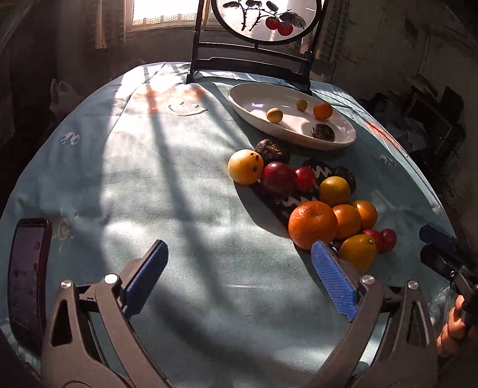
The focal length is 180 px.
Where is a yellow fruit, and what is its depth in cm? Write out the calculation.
Position in the image: (246, 163)
Endpoints: (239, 183), (250, 149)
Size in the image = √((250 - 239)² + (183 - 149)²) = 36 px
Real size ≈ 3.8 cm
Distance from the camera = focal length · real size / size in the image = 180 · 3.8 / 36 = 19.0 cm
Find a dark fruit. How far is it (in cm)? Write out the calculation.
Position in the image: (279, 178)
Endpoints: (263, 170), (293, 190)
Size in the image = √((293 - 263)² + (190 - 170)²) = 36 px
Real size ≈ 3.8 cm
Distance from the camera = focal length · real size / size in the image = 180 · 3.8 / 36 = 19.0 cm
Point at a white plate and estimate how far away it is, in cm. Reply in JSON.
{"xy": [251, 98], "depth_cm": 35.6}
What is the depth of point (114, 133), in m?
0.222
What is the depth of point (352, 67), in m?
0.920
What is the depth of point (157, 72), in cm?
45.3
